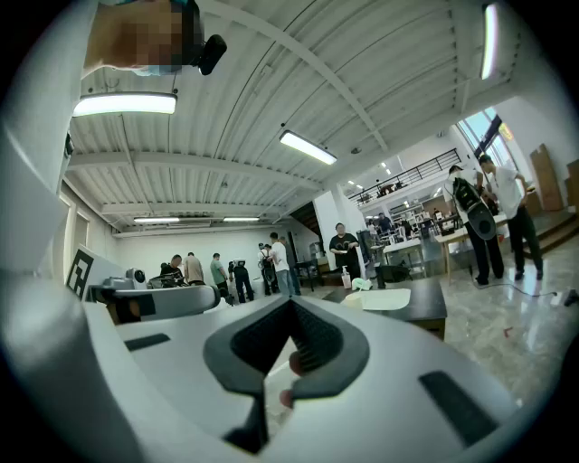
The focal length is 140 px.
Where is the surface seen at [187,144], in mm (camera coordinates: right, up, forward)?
(-1399, 1168, 1420)

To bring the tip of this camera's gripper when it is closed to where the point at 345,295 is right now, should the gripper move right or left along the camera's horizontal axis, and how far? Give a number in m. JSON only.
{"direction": "right", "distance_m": 0.408}

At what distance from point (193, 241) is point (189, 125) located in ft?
12.107

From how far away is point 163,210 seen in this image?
249.0 centimetres

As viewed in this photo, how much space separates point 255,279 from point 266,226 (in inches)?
77.32

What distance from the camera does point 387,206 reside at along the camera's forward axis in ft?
17.057

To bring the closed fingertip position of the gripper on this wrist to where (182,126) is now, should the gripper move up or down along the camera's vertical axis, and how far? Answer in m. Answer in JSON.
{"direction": "up", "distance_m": 1.298}

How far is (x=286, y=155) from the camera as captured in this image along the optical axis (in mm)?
2246

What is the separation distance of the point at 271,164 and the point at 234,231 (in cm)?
308.3

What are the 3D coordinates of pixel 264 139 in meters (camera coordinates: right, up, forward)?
(-0.379, 1.332, 1.787)

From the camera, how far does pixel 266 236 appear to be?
5245 millimetres

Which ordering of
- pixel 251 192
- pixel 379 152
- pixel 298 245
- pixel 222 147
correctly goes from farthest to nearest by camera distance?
pixel 298 245
pixel 251 192
pixel 379 152
pixel 222 147

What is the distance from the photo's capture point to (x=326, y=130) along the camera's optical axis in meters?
1.818

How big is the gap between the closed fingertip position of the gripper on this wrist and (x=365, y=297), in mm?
875

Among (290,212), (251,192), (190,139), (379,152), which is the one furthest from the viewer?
(290,212)

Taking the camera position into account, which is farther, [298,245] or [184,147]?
[298,245]

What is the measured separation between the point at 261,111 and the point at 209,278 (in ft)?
14.811

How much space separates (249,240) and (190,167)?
11.327ft

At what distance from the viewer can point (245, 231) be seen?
4870mm

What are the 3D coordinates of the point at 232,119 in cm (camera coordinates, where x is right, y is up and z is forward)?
(-70.9, 134.1, 132.3)

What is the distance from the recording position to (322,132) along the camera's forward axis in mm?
1843

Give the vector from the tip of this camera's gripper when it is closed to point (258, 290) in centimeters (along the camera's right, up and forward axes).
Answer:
(-109.6, -205.8, 430.7)

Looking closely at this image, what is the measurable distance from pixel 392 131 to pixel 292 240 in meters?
4.442

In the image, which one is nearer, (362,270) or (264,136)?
(264,136)

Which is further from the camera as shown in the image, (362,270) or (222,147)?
(362,270)

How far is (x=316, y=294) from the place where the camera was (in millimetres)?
3134

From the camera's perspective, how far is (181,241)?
364.6cm
